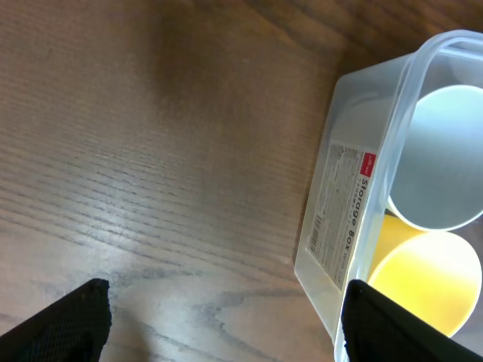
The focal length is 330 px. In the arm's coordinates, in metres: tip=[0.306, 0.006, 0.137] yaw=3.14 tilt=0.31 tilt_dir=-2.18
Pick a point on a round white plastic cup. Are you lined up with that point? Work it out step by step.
Round white plastic cup: at (455, 164)
Going straight down, the gripper lands at: (184, 185)
Error right in the image ≈ 0.162 m
Error up in the image ≈ 0.023 m
Image right, in the arm's axes = (cos(yaw), sin(yaw)) = (cos(3.14), sin(3.14)) = (-1.000, 0.002)
Image up, in the arm's axes = (-sin(yaw), cos(yaw)) = (-0.002, -1.000)
Move = error right × image right + error up × image up = 0.162 × (-1.000, 0.002) + 0.023 × (-0.002, -1.000) = (-0.162, -0.023) m
Goal = tip + move = (0.306, 0.006) + (-0.162, -0.023) = (0.144, -0.017) m
Distance to move = √((-0.162)² + (-0.023)²) = 0.164 m
Lined up (within 0.02 m)? 0.164 ≥ 0.02, so no
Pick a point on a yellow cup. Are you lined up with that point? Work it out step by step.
Yellow cup: at (426, 265)
Going straight down, the gripper lands at: (184, 185)
Error right in the image ≈ 0.143 m
Error up in the image ≈ -0.039 m
Image right, in the arm's axes = (cos(yaw), sin(yaw)) = (cos(3.14), sin(3.14)) = (-1.000, 0.002)
Image up, in the arm's axes = (-sin(yaw), cos(yaw)) = (-0.002, -1.000)
Move = error right × image right + error up × image up = 0.143 × (-1.000, 0.002) + (-0.039) × (-0.002, -1.000) = (-0.143, 0.039) m
Goal = tip + move = (0.306, 0.006) + (-0.143, 0.039) = (0.163, 0.045) m
Distance to move = √((-0.143)² + 0.039²) = 0.148 m
Lined up (within 0.02 m)? 0.148 ≥ 0.02, so no
